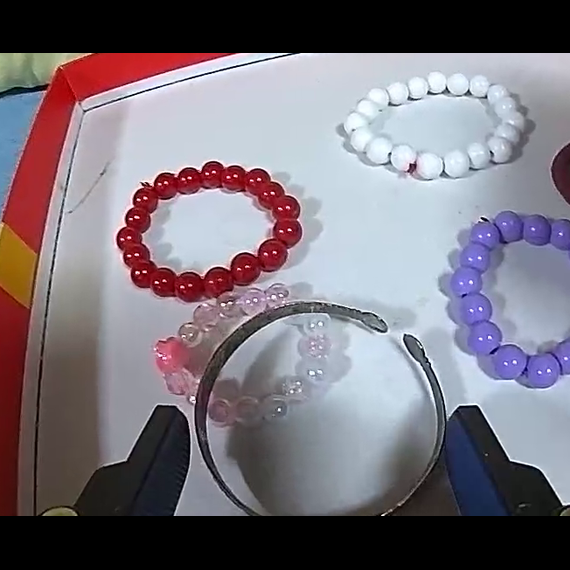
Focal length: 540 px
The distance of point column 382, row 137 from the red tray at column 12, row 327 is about 14.9 cm.
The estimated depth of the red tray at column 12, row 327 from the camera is 15.7 cm.
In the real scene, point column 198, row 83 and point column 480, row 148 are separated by 13.6 cm, point to point.
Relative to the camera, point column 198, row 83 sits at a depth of 24.0 cm.
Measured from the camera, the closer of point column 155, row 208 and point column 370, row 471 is point column 370, row 471.
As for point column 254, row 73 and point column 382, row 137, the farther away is point column 254, row 73.
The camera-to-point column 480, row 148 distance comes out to 17.6 cm.
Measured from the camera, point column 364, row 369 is 14.4 cm away.
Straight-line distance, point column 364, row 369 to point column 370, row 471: 2.9 cm.
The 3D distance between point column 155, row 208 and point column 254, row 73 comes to 8.9 cm.
